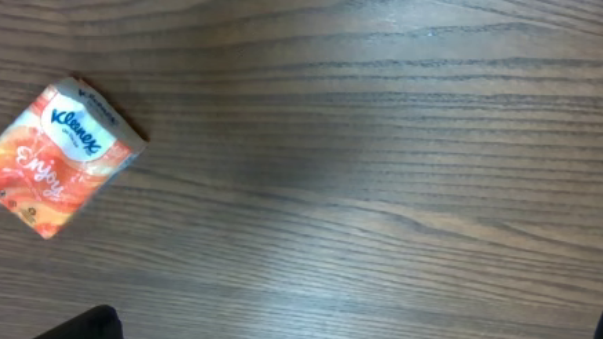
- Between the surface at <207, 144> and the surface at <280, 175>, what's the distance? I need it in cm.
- 4.6 cm
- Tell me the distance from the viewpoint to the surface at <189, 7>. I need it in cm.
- 24.8 cm
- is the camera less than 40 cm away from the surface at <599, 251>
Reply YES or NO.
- YES
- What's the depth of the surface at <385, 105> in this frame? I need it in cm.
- 25.7 cm
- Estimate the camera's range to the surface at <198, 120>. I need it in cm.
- 26.6 cm
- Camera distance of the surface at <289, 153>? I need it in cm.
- 26.9 cm
